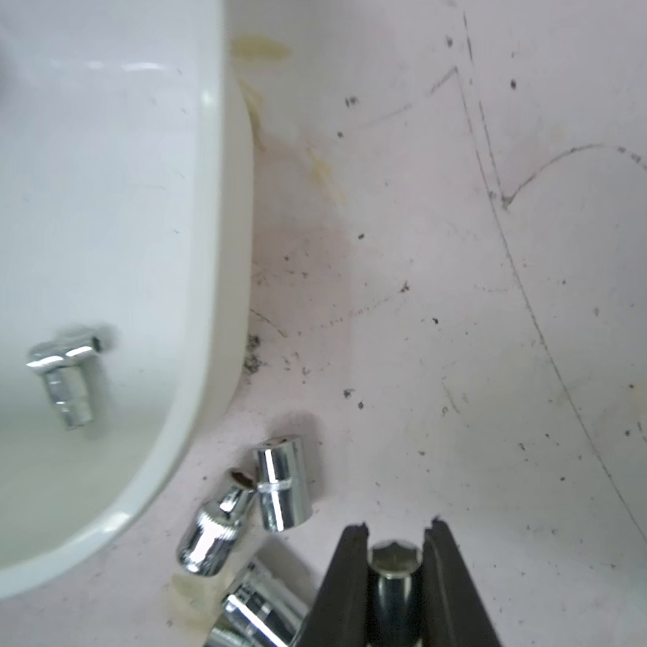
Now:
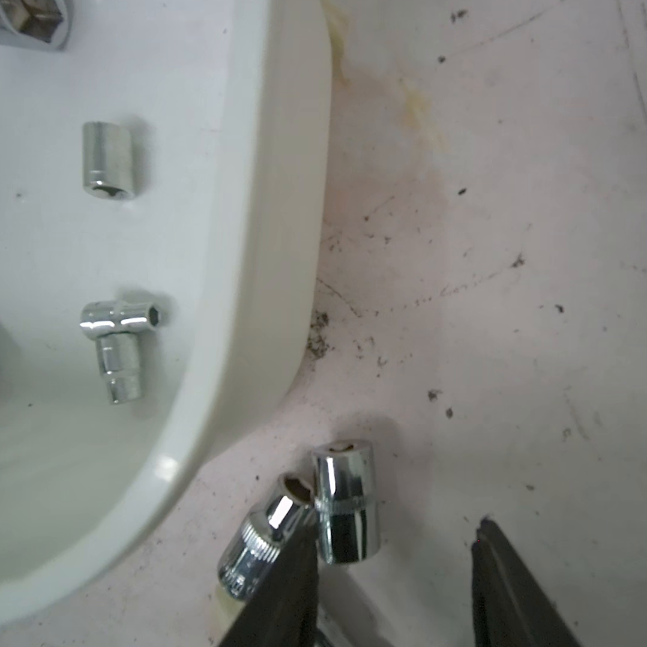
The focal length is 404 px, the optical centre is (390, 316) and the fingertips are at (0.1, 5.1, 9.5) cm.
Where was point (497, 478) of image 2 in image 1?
[398, 450]
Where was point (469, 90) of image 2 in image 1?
[362, 159]
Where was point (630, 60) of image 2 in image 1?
[473, 142]
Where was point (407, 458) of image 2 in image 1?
[329, 443]
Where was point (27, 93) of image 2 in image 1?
out of view
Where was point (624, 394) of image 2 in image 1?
[481, 378]
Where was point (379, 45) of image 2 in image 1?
[290, 120]
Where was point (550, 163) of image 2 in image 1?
[423, 215]
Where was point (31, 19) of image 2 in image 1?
out of view
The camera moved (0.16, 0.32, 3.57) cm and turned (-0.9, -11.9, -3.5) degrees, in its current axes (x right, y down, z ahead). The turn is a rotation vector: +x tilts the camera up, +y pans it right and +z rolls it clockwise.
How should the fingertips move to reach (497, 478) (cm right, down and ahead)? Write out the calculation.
Match in image 1: (398, 450)
Lens distortion: small
Corrected for the turn = (398, 450) rotated by (0.9, 11.9, 3.5) degrees = (475, 449)
Disparity in y = 449 − 478 = -29 px
Pixels from centre = 449 − 316 = 133 px
Depth = (focal length × move down − pixels from centre × move ahead) ÷ disparity = (404 × 0.32 − 133 × 3.57) ÷ (-29) = (129.28 − 474.81) ÷ (-29) = -345.53 ÷ (-29) = 11.9 cm
Right of the camera ≈ 3.1 cm
Down from the camera ≈ 4.5 cm
From the fingertips = (right, down, depth) − fingertips = (3.1, 4.5, 11.9) − (0.1, 5.1, 9.5) = (3.0, -0.6, 2.4) cm
Between the fingers? no
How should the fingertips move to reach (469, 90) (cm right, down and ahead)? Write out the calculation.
Match in image 1: (362, 159)
Lens distortion: small
Corrected for the turn = (362, 159) rotated by (0.9, 11.9, 3.5) degrees = (456, 151)
Disparity in y = 151 − 90 = 61 px
Pixels from centre = 151 − 316 = -165 px
Depth = (focal length × move down − pixels from centre × move ahead) ÷ disparity = (404 × 0.32 − (-165) × 3.57) ÷ 61 = (129.28 − (-589.05)) ÷ 61 = 718.33 ÷ 61 = 11.8 cm
Right of the camera ≈ 2.3 cm
Down from the camera ≈ -6.1 cm
From the fingertips = (right, down, depth) − fingertips = (2.3, -6.1, 11.8) − (0.1, 5.1, 9.5) = (2.2, -11.2, 2.3) cm
Between the fingers? no
